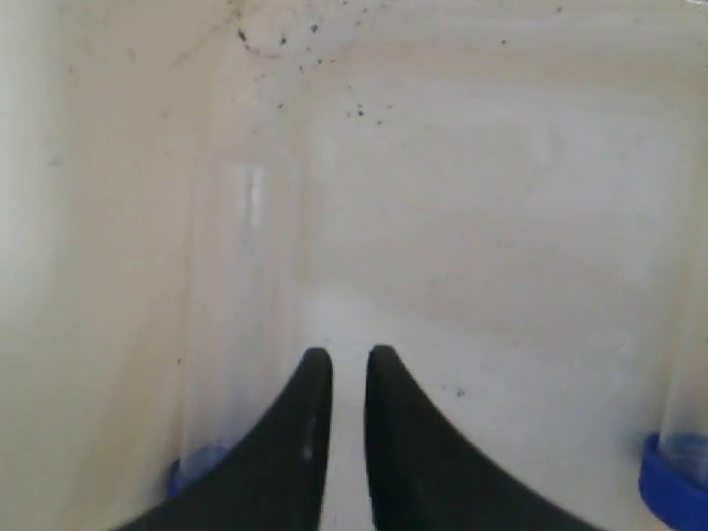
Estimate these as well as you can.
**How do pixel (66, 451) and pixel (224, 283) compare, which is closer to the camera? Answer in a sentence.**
Pixel (66, 451) sits closer.

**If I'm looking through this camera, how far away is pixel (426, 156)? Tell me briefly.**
Somewhere near 5.7 inches.

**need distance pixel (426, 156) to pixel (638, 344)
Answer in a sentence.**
That's roughly 2.9 inches.

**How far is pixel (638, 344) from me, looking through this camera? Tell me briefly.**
Looks like 5.6 inches.

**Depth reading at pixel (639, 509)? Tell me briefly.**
5.8 inches, roughly.

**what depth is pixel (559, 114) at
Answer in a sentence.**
It's about 5.4 inches away.

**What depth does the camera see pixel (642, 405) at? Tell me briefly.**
5.7 inches.

